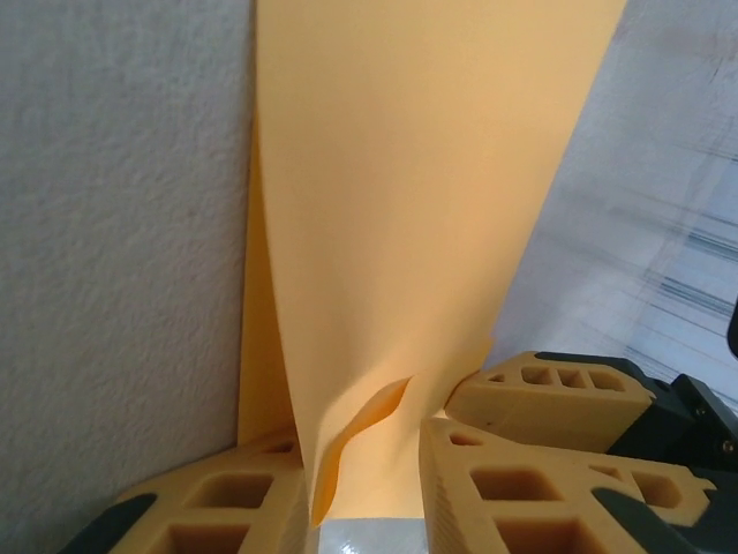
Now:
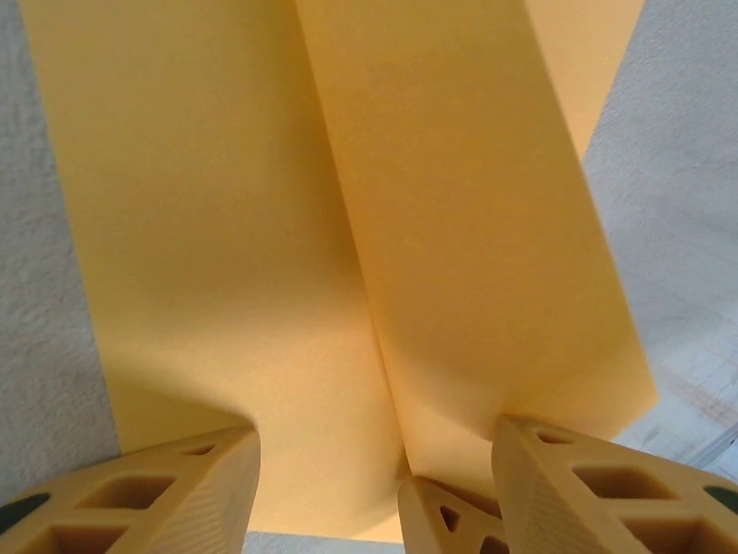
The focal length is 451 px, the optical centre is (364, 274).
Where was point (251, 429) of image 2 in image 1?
moved
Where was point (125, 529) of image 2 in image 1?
on the gripper
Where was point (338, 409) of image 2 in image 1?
[421, 356]
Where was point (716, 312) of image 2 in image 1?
[603, 301]
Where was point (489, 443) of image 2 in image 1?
moved
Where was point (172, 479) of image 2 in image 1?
on the gripper
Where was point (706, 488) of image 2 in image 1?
on the gripper
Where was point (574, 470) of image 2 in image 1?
on the gripper
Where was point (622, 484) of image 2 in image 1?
on the gripper
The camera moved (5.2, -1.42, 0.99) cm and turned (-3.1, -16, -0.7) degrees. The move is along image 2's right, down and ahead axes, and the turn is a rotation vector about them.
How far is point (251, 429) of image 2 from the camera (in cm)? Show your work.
Same point in image 1: it moved, so can't triangulate
Depth by eye: about 9.0 cm
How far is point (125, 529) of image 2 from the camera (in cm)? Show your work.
Same point in image 1: it moves with the camera, so can't triangulate
Depth by eye: about 5.8 cm
